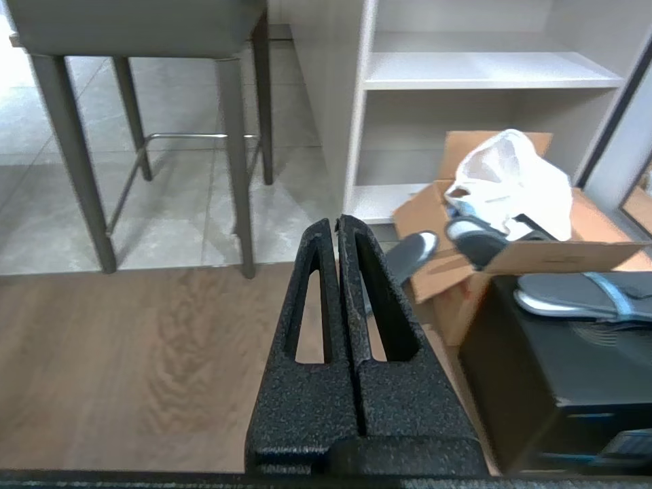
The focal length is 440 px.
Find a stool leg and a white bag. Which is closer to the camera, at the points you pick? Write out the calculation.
Stool leg: at (49, 65), depth ≈ 75.6 cm
White bag: at (509, 184), depth ≈ 93.0 cm
Depths: 75.6 < 93.0
Closer: stool leg
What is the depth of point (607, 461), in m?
0.687
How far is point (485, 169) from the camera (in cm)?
94.2
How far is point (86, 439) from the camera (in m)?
0.774
